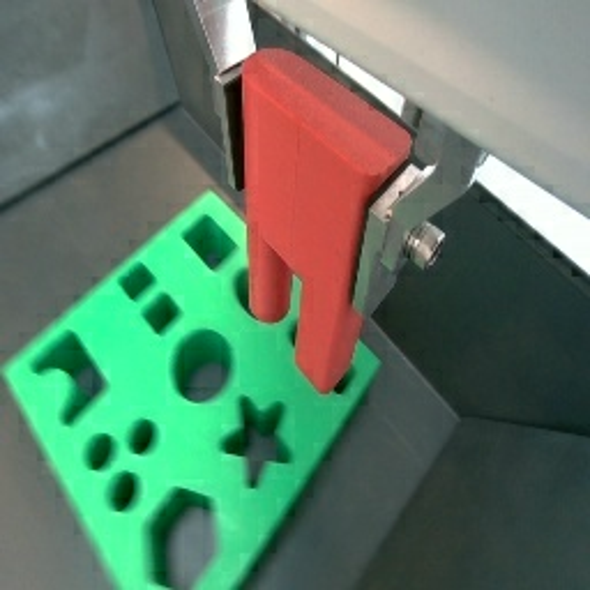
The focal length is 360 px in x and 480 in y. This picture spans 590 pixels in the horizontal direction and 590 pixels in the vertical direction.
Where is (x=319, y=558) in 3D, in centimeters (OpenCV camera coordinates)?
(2.6, 16.4, 29.5)

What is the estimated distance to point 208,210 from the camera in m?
0.386

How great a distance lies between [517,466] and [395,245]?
25.2 cm

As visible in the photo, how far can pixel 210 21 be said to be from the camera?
0.420ft

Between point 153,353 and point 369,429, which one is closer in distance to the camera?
point 153,353

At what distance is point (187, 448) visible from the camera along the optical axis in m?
0.279

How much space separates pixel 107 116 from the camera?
1.611ft

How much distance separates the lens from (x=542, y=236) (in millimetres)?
259

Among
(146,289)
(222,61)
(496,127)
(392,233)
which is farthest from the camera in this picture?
(146,289)

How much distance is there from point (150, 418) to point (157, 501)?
0.049 m

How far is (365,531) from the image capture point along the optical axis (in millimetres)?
306

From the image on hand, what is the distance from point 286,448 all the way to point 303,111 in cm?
22.1

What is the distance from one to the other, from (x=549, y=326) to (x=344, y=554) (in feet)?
0.691

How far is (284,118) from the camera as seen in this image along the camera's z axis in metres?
0.119

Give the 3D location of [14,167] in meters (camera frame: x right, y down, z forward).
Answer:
(-0.339, -0.119, 0.442)

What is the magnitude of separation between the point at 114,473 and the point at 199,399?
9.2 cm

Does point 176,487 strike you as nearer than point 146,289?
Yes

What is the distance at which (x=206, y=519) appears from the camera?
29.9 centimetres

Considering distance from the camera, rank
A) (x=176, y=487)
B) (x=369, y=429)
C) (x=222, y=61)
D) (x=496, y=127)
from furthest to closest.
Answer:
(x=369, y=429) → (x=176, y=487) → (x=222, y=61) → (x=496, y=127)

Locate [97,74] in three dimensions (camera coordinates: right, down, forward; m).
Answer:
(-0.259, -0.225, 0.484)

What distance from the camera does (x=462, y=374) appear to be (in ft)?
1.106

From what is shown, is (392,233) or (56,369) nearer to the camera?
(392,233)

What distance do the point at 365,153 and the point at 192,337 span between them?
0.252 meters
